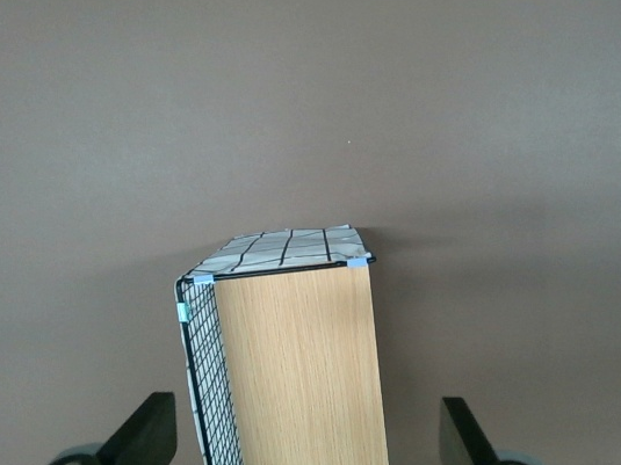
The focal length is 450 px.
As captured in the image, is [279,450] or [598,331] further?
[598,331]

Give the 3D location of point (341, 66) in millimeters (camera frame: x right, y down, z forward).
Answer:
(37, -194, 534)

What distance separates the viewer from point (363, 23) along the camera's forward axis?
0.527 meters

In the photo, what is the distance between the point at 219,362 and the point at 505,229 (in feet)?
1.228

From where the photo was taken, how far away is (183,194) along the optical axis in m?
0.555

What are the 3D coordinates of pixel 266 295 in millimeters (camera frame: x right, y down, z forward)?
(-37, 54, 385)

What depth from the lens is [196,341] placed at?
34.9cm

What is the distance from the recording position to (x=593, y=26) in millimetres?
519

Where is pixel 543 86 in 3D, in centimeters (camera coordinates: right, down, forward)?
(27.8, -17.4, 52.7)

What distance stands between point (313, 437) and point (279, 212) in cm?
26.5

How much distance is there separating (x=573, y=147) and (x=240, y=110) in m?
0.405

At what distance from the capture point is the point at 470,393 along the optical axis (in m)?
0.587

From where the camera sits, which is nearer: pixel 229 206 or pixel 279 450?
pixel 279 450

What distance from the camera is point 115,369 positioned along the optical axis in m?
0.580

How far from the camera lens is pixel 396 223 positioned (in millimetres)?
551

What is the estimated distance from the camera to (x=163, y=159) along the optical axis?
551mm

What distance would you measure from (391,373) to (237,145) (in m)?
0.347

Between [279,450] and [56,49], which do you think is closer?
[279,450]

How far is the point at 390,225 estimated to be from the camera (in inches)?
21.72

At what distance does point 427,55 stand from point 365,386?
0.381 m

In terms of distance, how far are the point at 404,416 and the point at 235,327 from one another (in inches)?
12.09
